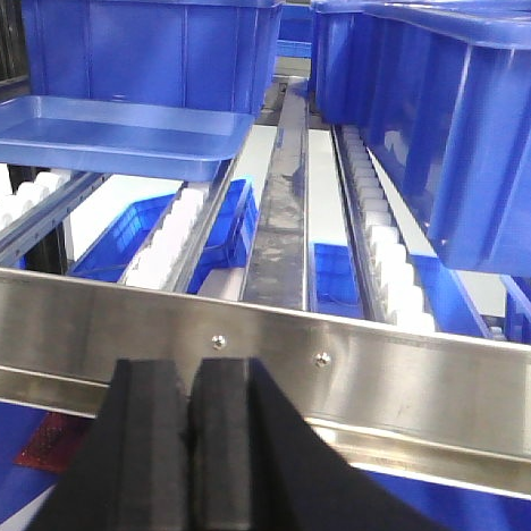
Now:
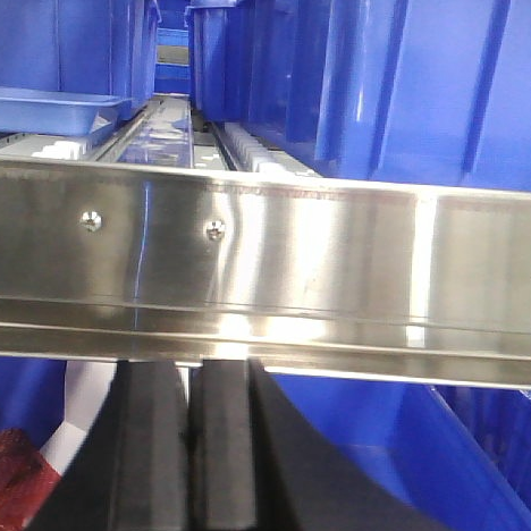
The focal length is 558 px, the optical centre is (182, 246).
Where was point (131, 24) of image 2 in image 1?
[255, 40]
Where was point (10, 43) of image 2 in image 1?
[141, 60]
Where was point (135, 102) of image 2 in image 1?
[255, 110]
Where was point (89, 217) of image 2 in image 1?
[216, 339]
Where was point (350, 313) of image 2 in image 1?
[438, 436]
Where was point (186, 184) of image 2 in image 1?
[299, 323]
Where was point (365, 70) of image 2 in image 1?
[486, 169]
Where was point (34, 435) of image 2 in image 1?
hidden
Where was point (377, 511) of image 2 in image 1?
on the gripper
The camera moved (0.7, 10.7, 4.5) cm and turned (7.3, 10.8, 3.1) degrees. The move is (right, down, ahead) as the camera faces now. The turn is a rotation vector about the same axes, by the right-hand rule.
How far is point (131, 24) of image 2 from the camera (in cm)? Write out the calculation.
In image 1: (255, 40)
Lens distortion: small
With the camera's turn undone = (255, 40) rotated by (-7.3, -10.8, -3.1) degrees = (140, 118)
Shift in y = 118 - 24 = 94 px
Pixels from centre = 118 - 246 = -128 px
Depth = (focal length * move down - pixels from centre * move ahead) / shift = (558 * 10.7 - (-128) * 4.5) / 94 = (5970.6 - (-576)) / 94 = 6546.6 / 94 = 69.6 cm
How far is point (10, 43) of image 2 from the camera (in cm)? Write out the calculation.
In image 1: (141, 60)
Lens distortion: small
With the camera's turn undone = (141, 60) rotated by (-7.3, -10.8, -3.1) degrees = (27, 137)
Shift in y = 137 - 43 = 94 px
Pixels from centre = 137 - 246 = -109 px
Depth = (focal length * move down - pixels from centre * move ahead) / shift = (558 * 10.7 - (-109) * 4.5) / 94 = (5970.6 - (-490.5)) / 94 = 6461.1 / 94 = 68.7 cm
